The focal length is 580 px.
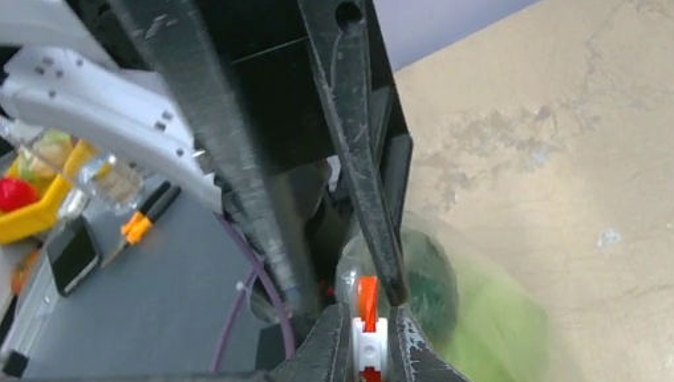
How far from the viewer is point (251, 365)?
0.528 metres

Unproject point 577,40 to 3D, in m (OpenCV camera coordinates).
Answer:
(0.243, -0.152, 0.559)

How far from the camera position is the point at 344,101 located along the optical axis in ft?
0.528

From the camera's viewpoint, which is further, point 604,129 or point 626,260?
point 604,129

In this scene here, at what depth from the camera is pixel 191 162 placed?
44.9 centimetres

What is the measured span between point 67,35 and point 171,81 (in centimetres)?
21.8

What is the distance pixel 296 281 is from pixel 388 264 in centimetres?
2.5

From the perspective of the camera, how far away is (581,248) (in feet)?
1.372

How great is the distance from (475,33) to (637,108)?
24.7 centimetres

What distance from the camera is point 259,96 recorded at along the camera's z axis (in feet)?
0.647

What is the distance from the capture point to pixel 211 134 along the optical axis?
0.540ft

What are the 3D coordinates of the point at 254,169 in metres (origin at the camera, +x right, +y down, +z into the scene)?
(-0.023, -0.006, 0.162)

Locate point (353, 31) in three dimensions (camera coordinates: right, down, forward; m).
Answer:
(0.005, -0.046, 0.163)

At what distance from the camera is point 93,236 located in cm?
86.9

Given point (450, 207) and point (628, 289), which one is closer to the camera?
point (628, 289)

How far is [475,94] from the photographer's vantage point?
23.47 inches

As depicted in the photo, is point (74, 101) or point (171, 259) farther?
point (171, 259)

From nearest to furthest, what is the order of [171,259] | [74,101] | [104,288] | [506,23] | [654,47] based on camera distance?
[74,101]
[654,47]
[506,23]
[171,259]
[104,288]

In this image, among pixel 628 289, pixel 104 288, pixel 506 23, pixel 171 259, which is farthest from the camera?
pixel 104 288

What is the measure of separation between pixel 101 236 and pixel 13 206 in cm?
38.6

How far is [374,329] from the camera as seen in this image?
5.41 inches

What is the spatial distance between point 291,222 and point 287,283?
0.070 ft

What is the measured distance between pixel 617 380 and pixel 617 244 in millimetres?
100
